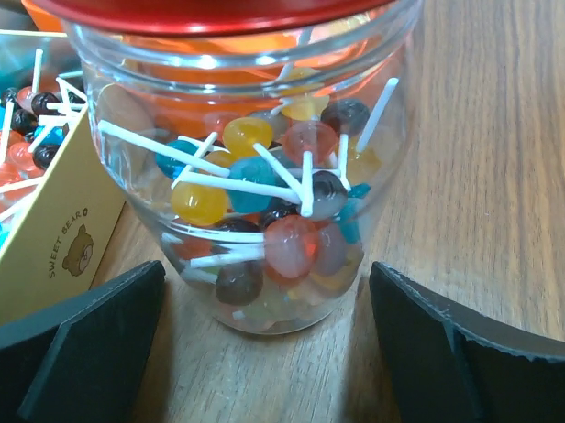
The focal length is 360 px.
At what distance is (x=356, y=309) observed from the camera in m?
0.147

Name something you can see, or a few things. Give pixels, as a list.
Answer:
- clear jar (263, 172)

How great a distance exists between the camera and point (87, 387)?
0.090 meters

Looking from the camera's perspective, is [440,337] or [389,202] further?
[389,202]

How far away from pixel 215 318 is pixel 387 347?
67mm

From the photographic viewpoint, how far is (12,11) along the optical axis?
25.6 cm

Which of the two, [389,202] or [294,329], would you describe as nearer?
[294,329]

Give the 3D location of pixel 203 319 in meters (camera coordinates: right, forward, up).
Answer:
(-0.033, 0.147, -0.044)

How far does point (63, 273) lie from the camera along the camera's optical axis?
0.135m

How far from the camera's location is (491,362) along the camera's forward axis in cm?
6.3

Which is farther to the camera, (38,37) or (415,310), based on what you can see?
(38,37)

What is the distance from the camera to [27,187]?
0.176 meters

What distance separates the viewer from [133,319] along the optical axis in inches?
4.59

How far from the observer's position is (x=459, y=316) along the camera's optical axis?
9.0cm

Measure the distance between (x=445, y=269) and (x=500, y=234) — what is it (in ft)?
0.113

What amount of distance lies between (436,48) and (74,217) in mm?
239

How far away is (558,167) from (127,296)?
0.213 meters

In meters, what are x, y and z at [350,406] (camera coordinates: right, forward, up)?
(0.025, 0.129, -0.071)
